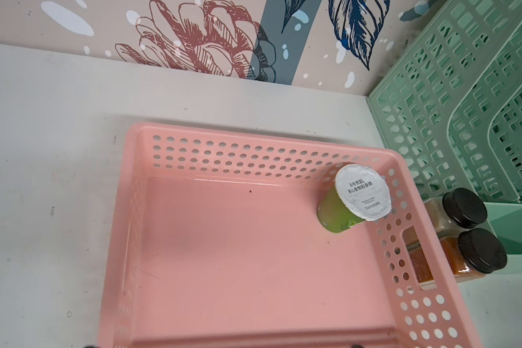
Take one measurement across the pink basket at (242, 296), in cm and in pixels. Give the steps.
Actual span ≈ 33.5 cm
Opposite edges: (105, 284), (466, 309)
Span in the image = sqrt((466 - 105)^2 + (309 - 284)^2) = 362 px
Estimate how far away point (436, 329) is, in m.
0.28
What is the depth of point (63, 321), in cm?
26.2
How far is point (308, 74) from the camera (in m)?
0.49
